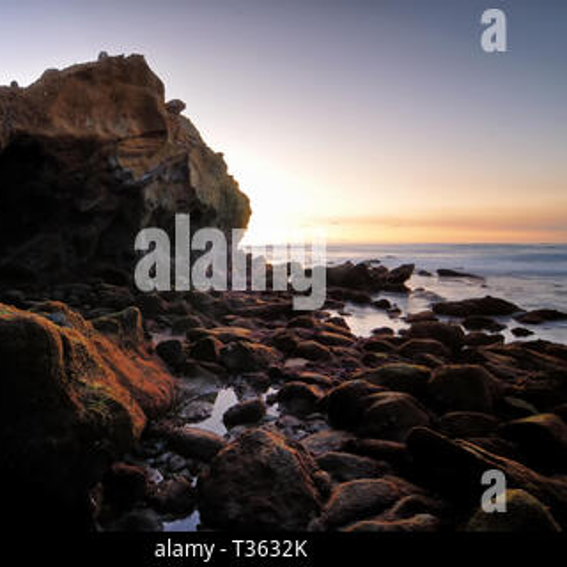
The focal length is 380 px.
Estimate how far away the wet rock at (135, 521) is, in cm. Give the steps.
Edge pixels: (108, 525), (163, 524)
Actual size ≈ 37.8 cm
Apparent size = √((163 - 108)² + (525 - 524)²) = 55 px
Distance from the camera = focal length · actual size / apparent size = 380 · 37.8 / 55 = 261.2 cm
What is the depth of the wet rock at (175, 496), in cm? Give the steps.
Edge pixels: (149, 498), (195, 498)
Actual size ≈ 34.8 cm
Apparent size = 195 - 149 = 46 px
Distance from the camera = focal length · actual size / apparent size = 380 · 34.8 / 46 = 287.5 cm
